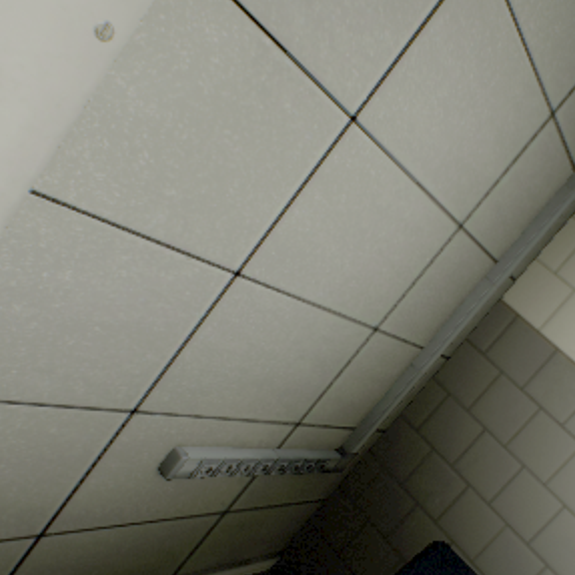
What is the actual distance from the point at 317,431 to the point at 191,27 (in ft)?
5.74

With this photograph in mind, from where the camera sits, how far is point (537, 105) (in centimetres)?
211

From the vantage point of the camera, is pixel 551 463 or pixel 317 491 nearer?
pixel 551 463

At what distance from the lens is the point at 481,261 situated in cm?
258

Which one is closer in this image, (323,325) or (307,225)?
(307,225)

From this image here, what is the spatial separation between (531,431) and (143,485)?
66.3 inches

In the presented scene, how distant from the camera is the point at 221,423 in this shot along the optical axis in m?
2.15

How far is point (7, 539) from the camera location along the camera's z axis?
6.09 feet

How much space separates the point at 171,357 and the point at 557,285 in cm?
187

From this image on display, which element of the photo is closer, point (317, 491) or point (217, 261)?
point (217, 261)

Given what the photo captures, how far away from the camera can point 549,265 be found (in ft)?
9.40

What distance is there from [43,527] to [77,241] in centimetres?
98

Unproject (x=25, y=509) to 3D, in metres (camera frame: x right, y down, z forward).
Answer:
(-0.70, 0.62, 1.82)

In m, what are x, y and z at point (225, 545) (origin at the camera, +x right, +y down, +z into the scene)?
(-0.27, 1.16, 2.79)

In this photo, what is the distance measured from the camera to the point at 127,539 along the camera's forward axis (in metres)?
2.25

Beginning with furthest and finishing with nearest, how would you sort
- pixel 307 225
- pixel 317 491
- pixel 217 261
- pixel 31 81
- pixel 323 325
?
pixel 317 491
pixel 323 325
pixel 307 225
pixel 217 261
pixel 31 81

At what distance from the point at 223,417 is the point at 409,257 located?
83 cm

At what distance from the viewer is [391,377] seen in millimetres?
2757

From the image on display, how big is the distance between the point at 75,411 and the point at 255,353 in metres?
0.54

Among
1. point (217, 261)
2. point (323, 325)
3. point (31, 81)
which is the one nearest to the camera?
point (31, 81)

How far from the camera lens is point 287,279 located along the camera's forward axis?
1.89 m

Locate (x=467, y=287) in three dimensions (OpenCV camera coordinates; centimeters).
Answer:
(77, 1, 266)

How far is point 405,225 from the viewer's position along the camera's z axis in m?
2.08
